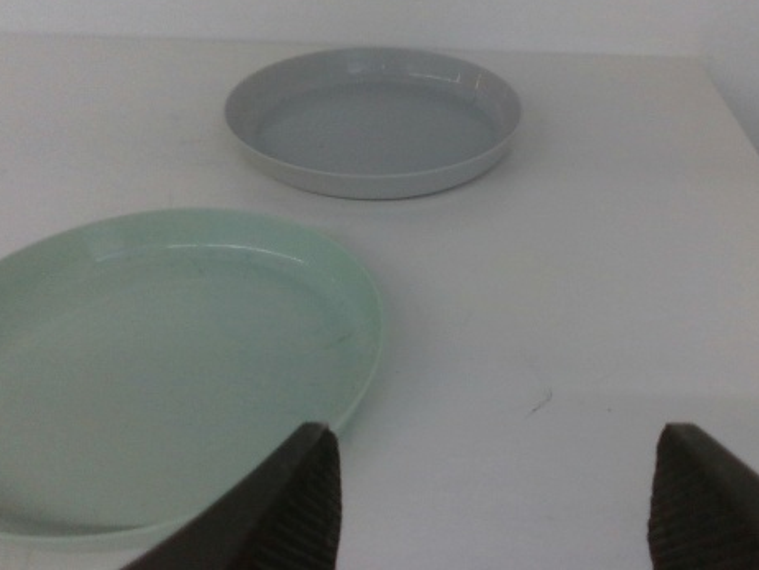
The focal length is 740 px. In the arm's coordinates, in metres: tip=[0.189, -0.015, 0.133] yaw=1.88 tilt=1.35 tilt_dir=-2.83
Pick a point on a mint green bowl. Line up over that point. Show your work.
Mint green bowl: pixel (132, 365)
Spot straight below the gripper: below the picture
Gap right in the picture ≈ -0.143 m
Gap up in the picture ≈ 0.155 m
Picture right, in the arm's axes = (cos(yaw), sin(yaw)) = (cos(1.88), sin(1.88)) = (-0.304, 0.953)
Picture up, in the arm's axes = (-sin(yaw), cos(yaw)) = (-0.953, -0.304)
Move = gap right × picture right + gap up × picture up = -0.143 × (-0.304, 0.953) + 0.155 × (-0.953, -0.304) = (-0.104, -0.183) m
Target = tip + move = (0.189, -0.015) + (-0.104, -0.183) = (0.085, -0.198) m
Distance to move = √((-0.104)² + (-0.183)²) = 0.210 m
Lined up already (within 0.02 m)? 0.210 ≥ 0.02, so no
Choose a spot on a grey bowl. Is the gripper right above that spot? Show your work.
Grey bowl: pixel (375, 119)
Spot straight below the gripper: below the picture
Gap right in the picture ≈ -0.065 m
Gap up in the picture ≈ 0.400 m
Picture right, in the arm's axes = (cos(yaw), sin(yaw)) = (cos(1.88), sin(1.88)) = (-0.304, 0.953)
Picture up, in the arm's axes = (-sin(yaw), cos(yaw)) = (-0.953, -0.304)
Move = gap right × picture right + gap up × picture up = -0.065 × (-0.304, 0.953) + 0.400 × (-0.953, -0.304) = (-0.361, -0.184) m
Target = tip + move = (0.189, -0.015) + (-0.361, -0.184) = (-0.172, -0.199) m
Distance to move = √((-0.361)² + (-0.184)²) = 0.405 m
Lined up (within 0.02 m)? 0.405 ≥ 0.02, so no
